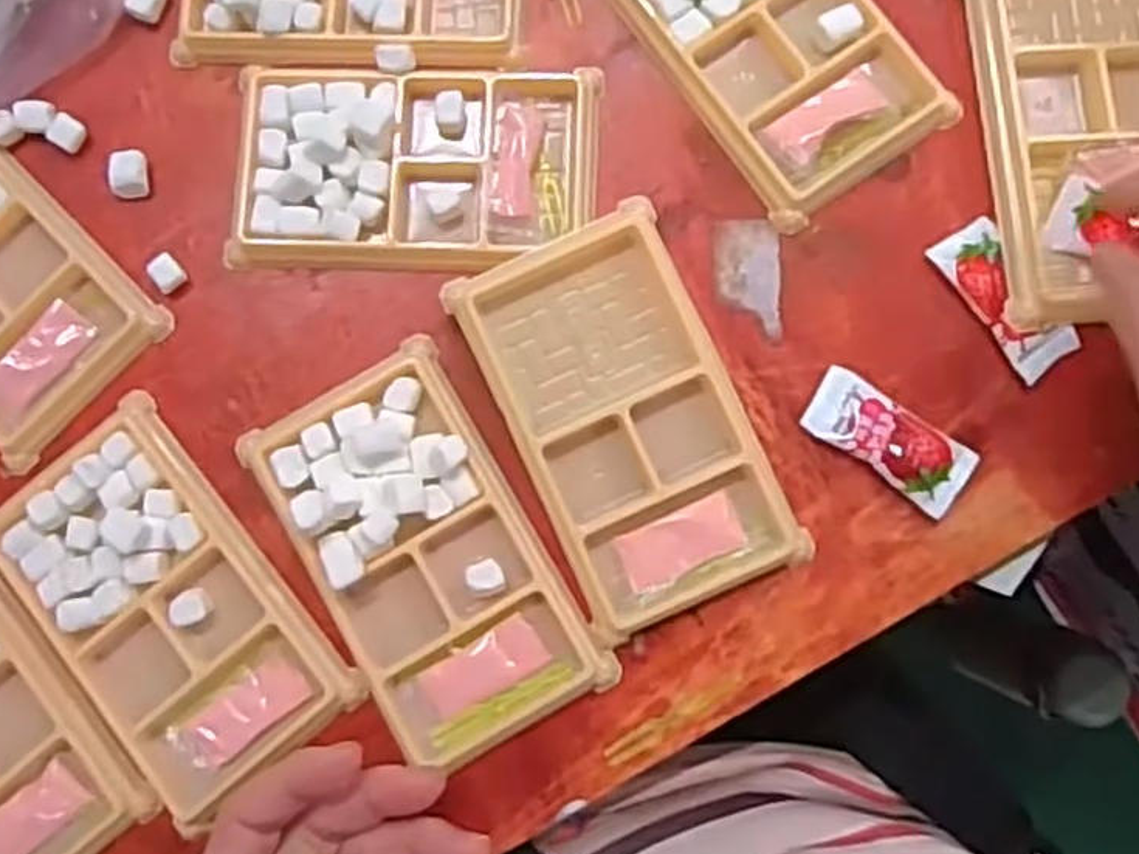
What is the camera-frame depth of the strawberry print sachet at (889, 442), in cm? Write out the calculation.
Edges: (812, 393), (963, 491)
Physical size parallel to the image plane ≈ 6.3 cm
Apparent size = √((963 − 812)² + (491 − 393)²) = 180 px
Focal length ≈ 1040 px
Distance = focal length × physical size ÷ apparent size = 1040 × 6.3 ÷ 180 = 36.4 cm
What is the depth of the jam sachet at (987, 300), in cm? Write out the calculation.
Edges: (953, 232), (1055, 366)
Physical size parallel to the image plane ≈ 6.0 cm
Apparent size = √((1055 − 953)² + (366 − 232)²) = 168 px
Distance = focal length × physical size ÷ apparent size = 1040 × 6.0 ÷ 168 = 37.1 cm
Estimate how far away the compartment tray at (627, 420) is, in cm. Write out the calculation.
Edges: (542, 245), (711, 598)
Physical size parallel to the image plane ≈ 13.7 cm
Apparent size = √((711 − 542)² + (598 − 245)²) = 391 px
Distance = focal length × physical size ÷ apparent size = 1040 × 13.7 ÷ 391 = 36.4 cm
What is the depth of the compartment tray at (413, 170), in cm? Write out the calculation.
Edges: (237, 170), (598, 170)
Physical size parallel to the image plane ≈ 13.4 cm
Apparent size = 598 − 237 = 361 px
Distance = focal length × physical size ÷ apparent size = 1040 × 13.4 ÷ 361 = 38.6 cm
